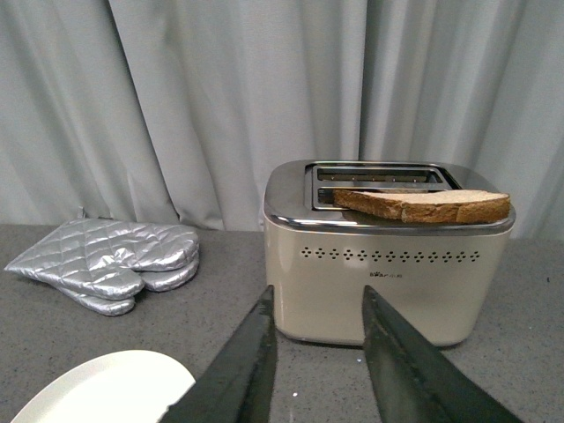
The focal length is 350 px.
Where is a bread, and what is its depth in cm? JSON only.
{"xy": [456, 206], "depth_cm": 25.8}
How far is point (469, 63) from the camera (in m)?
0.484
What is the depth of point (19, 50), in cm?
49.7
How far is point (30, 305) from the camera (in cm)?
48.7
